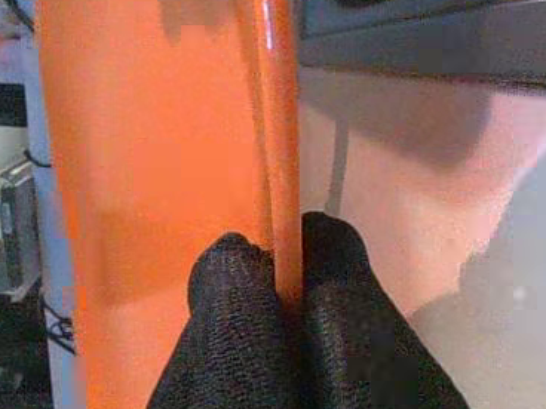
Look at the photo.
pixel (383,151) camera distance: 29.1 centimetres
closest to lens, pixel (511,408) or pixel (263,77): pixel (263,77)
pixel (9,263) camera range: 52.8 centimetres
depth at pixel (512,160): 17.4 centimetres
